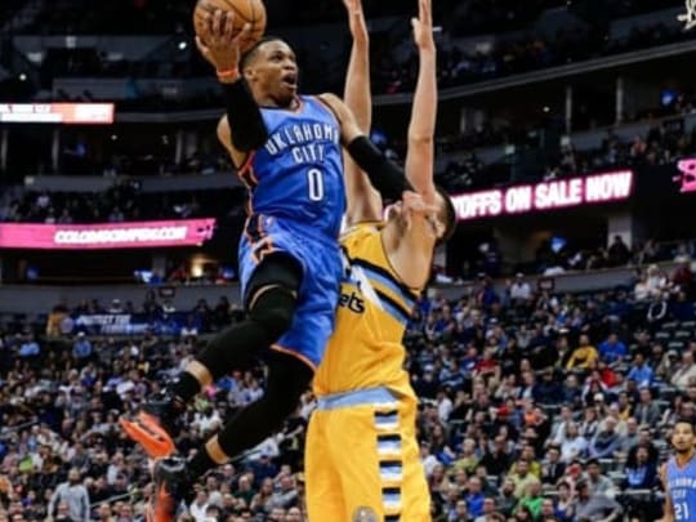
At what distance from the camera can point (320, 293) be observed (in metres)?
6.31

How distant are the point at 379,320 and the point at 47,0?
50.9 meters

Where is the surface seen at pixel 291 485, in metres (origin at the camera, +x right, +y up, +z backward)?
(-0.82, -3.28, -20.29)

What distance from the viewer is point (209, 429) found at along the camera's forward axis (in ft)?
78.4

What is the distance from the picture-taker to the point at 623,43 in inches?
1548

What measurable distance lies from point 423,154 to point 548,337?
65.9ft

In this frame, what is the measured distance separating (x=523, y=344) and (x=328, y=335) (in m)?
20.9

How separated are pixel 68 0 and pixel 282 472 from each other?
123 ft

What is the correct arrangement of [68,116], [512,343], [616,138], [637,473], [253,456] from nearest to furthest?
1. [637,473]
2. [253,456]
3. [512,343]
4. [616,138]
5. [68,116]

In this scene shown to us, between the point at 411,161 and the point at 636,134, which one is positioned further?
the point at 636,134

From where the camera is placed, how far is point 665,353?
22584 millimetres

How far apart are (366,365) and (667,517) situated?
23.2 ft

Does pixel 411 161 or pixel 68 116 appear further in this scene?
pixel 68 116

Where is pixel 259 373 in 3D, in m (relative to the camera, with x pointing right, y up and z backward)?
(-1.80, -2.29, -28.35)

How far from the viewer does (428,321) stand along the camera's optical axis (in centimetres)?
3145

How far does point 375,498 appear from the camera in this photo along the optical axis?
6248mm

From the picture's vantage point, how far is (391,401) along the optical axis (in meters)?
6.49

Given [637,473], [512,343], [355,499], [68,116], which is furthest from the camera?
[68,116]

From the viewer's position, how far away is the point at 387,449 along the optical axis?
637cm

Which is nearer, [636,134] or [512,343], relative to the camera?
[512,343]

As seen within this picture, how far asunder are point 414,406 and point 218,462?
1.01 metres

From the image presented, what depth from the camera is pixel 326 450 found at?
6.49 meters

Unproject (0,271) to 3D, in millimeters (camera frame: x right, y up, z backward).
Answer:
(-12082, -359, -48160)
